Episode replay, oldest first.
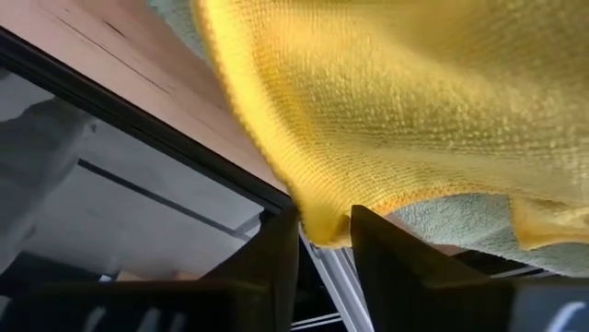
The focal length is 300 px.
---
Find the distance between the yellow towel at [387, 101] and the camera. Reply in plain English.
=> Looking through the camera, the yellow towel at [387, 101] is about 83 mm away.
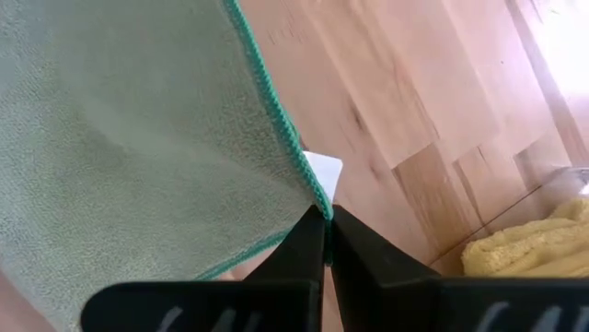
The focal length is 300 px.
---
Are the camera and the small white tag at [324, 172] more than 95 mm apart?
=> Yep
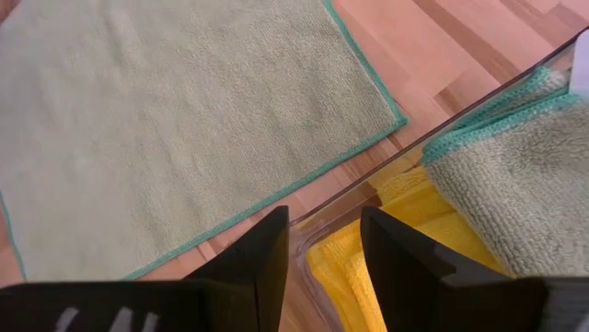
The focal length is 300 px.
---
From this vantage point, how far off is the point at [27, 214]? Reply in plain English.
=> From the viewpoint of this photo, the point at [27, 214] is 312 mm away.
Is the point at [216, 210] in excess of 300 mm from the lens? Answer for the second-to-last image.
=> Nope
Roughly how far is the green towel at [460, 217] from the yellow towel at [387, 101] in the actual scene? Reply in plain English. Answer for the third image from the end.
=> The 3D distance between the green towel at [460, 217] and the yellow towel at [387, 101] comes to 83 mm.
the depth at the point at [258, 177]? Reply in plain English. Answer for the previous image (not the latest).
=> Relative to the camera, the point at [258, 177] sits at a depth of 180 mm.
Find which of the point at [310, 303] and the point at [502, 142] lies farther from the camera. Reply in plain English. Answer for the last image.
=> Measured from the camera, the farther of the point at [310, 303] and the point at [502, 142] is the point at [310, 303].
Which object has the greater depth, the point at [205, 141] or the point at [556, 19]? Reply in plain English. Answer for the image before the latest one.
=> Comparing the point at [556, 19] and the point at [205, 141], the more distant object is the point at [556, 19].
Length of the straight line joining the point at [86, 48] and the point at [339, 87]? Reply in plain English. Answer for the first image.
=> From the point at [86, 48] to the point at [339, 87] it is 102 mm.
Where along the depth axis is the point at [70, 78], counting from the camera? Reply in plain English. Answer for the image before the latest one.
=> The point at [70, 78] has a depth from the camera of 168 mm.
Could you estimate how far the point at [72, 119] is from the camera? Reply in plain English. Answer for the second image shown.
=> The estimated depth of the point at [72, 119] from the camera is 171 mm.
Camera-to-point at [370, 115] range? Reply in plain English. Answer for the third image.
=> The point at [370, 115] lies at roughly 246 mm from the camera.
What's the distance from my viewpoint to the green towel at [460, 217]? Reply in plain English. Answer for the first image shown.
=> The range from the camera to the green towel at [460, 217] is 135 mm.
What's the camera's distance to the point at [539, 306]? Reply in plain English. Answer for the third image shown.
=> The point at [539, 306] has a depth from the camera of 36 mm.
